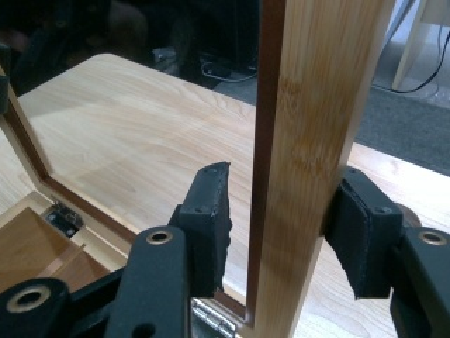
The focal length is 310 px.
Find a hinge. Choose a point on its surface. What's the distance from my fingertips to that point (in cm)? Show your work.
Where the fingertips would meet: pixel (276, 186), depth ≈ 11.2 cm
Hinge: pixel (63, 218), depth ≈ 22.9 cm
Forward = object depth − fingertip depth = 22.9 − 11.2 = 11.7 cm
Right of the fingertips ≈ -15.1 cm
Down from the fingertips ≈ 3.1 cm
Distance = √(forward² + right² + down²) = √(11.7² + (-15.1)² + 3.1²) = 19.4 cm
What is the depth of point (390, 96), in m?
1.48
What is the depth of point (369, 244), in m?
0.07
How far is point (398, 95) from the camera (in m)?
1.48
